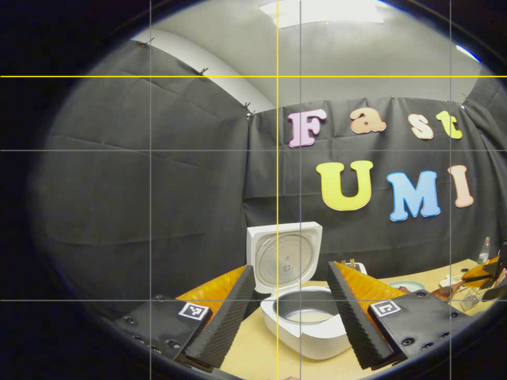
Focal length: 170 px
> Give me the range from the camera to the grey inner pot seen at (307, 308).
43.8 centimeters.
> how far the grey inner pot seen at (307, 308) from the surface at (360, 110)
134.7 centimeters.
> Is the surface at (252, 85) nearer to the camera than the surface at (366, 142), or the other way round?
The surface at (366, 142).
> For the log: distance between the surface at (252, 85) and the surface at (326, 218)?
276.3 centimeters.
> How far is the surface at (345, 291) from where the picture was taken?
7.7 centimeters.
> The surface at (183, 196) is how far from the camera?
82.3 centimeters.
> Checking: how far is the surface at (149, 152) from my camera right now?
66.1 centimeters.
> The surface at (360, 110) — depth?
88.5 centimeters.
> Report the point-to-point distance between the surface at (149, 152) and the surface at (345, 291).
84.2 centimeters.
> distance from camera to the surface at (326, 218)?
89.3 centimeters.
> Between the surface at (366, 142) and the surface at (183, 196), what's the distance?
112.2 centimeters.
